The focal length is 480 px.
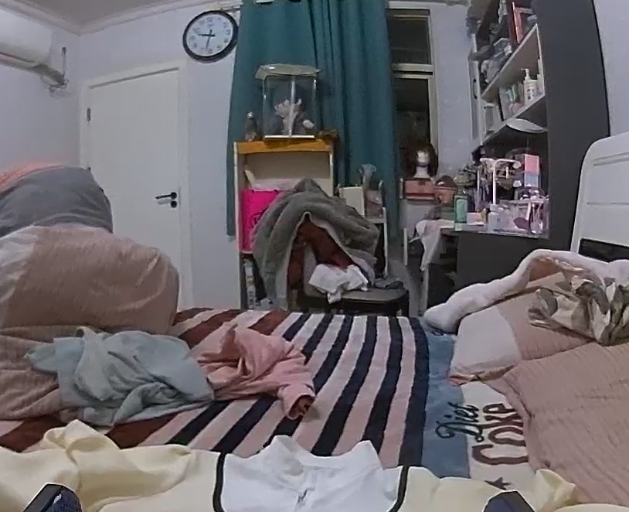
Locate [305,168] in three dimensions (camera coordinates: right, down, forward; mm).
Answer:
(-52, -570, 3057)

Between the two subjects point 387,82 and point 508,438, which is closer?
point 508,438

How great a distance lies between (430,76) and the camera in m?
3.086

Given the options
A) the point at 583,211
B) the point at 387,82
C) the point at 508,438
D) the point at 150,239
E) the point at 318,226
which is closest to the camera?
the point at 508,438

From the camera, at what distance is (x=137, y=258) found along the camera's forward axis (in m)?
0.909

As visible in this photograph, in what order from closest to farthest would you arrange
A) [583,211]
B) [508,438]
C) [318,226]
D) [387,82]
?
[508,438] → [583,211] → [318,226] → [387,82]

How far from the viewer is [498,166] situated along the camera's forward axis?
7.407 feet

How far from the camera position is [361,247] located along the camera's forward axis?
2.339 metres

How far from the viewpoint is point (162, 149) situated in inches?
132.06

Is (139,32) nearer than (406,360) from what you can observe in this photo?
No

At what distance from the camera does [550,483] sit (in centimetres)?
38.8

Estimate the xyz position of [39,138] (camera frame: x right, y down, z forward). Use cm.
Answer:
(-194.9, -95.0, 300.1)

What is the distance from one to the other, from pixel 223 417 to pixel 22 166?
2.517 feet

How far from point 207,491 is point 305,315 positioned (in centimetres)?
102.0

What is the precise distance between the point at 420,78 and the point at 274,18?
3.523 feet

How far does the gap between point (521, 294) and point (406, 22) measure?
2.613 meters

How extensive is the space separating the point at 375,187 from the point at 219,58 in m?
1.482

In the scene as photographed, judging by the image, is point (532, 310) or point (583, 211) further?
point (583, 211)

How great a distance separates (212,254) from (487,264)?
2207 mm

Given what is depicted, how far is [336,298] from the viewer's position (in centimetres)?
211.9

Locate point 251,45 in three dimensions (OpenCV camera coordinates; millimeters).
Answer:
(-403, -1492, 3093)

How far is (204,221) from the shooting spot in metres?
3.327

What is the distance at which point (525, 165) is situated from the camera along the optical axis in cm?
207.7
